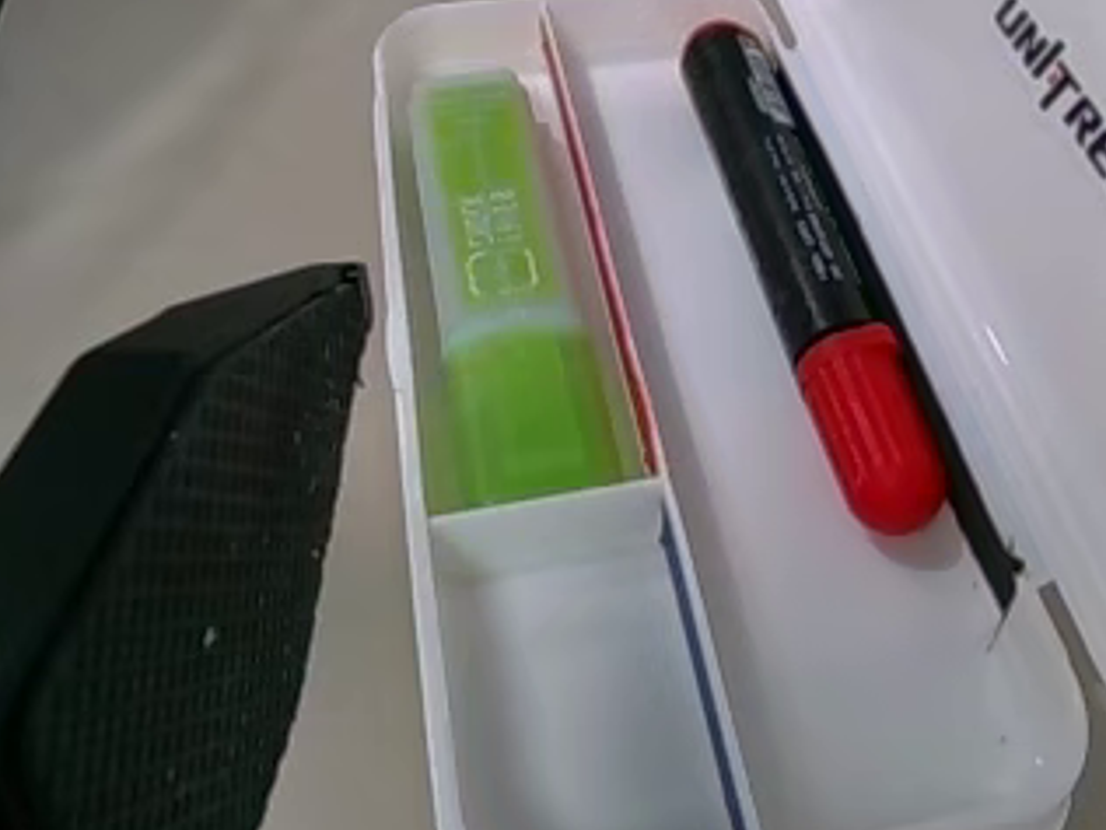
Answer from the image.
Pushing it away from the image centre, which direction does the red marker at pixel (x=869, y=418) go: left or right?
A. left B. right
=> B.
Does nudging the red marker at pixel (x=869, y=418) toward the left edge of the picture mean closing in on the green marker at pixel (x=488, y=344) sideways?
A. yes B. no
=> A.
